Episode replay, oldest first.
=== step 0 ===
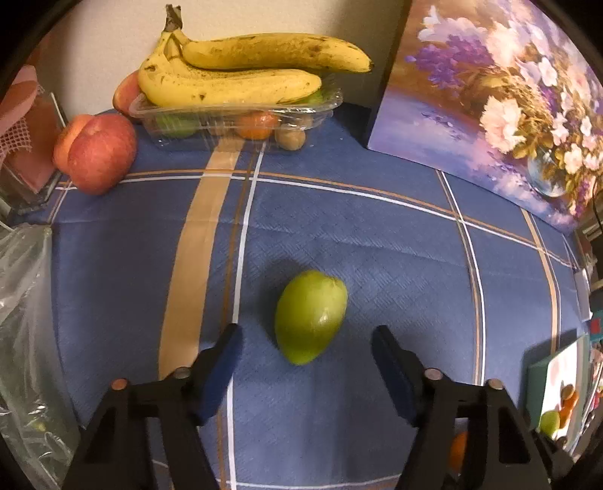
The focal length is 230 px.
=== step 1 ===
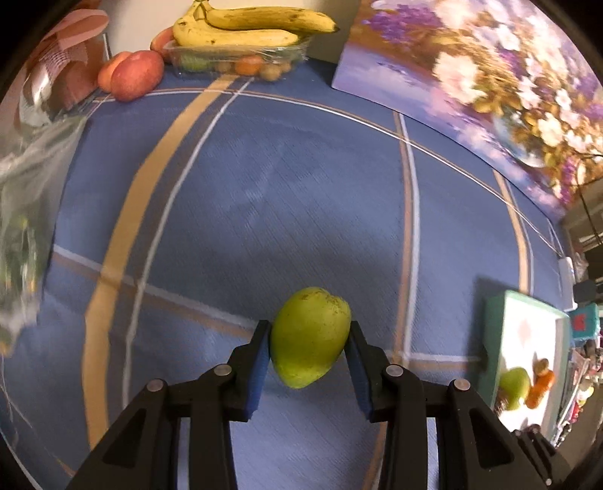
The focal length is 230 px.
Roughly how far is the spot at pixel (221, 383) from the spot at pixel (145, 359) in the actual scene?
About 3.8 inches.
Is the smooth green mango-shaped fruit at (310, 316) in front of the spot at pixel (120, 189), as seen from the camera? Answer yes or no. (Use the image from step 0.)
Yes.
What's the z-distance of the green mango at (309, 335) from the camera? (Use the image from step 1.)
About 3.6 inches.
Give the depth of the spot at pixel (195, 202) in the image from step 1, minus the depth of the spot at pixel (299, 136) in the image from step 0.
-1.1 inches.
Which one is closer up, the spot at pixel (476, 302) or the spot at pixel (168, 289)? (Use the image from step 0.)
The spot at pixel (168, 289).
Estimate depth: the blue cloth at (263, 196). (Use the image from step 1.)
About 6.4 inches.
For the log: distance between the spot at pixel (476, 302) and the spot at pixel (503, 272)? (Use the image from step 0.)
About 2.8 inches.
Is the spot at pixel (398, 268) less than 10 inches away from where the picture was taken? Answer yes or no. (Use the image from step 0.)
Yes.
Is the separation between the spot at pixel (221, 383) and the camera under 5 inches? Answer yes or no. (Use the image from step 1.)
Yes.
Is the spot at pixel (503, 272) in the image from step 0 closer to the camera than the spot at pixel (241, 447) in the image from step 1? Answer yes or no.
No.
